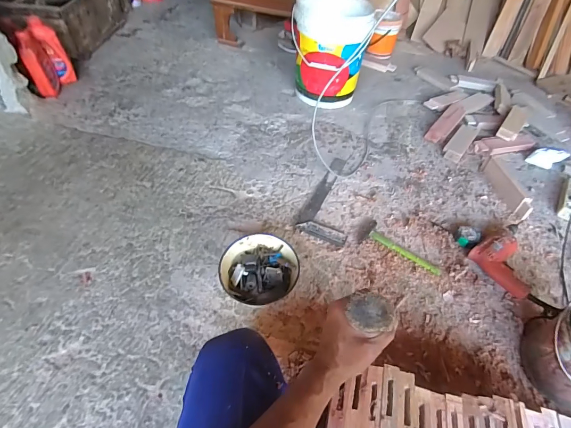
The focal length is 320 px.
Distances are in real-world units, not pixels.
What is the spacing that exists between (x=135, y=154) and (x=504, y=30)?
2024 millimetres

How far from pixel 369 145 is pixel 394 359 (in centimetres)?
77.6

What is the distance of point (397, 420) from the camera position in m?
0.532

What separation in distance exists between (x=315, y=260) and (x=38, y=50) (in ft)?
4.184

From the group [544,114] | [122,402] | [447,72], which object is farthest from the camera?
[447,72]

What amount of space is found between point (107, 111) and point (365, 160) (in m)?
1.014

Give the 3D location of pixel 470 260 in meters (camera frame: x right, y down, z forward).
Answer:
(0.530, 0.131, 0.875)

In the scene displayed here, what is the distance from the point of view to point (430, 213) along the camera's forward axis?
989 mm

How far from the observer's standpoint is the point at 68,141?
3.837 feet

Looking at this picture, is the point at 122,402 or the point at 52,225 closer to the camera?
the point at 122,402

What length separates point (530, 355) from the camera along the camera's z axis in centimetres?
69.0

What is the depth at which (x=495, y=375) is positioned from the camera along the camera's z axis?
2.283 feet

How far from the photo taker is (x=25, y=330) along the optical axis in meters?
0.748

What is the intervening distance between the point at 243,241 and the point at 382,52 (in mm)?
1392

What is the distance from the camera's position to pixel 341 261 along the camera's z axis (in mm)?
878

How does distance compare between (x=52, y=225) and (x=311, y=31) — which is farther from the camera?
(x=311, y=31)

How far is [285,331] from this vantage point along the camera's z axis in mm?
763

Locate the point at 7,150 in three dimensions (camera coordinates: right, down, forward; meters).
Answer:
(-0.889, -0.209, 1.126)

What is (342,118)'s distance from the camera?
52.42 inches

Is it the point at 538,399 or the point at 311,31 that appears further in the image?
the point at 311,31

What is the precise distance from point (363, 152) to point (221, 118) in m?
0.576

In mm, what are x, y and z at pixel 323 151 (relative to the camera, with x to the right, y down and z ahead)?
(143, -233, 1173)

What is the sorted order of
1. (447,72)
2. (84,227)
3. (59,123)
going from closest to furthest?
(84,227) → (59,123) → (447,72)
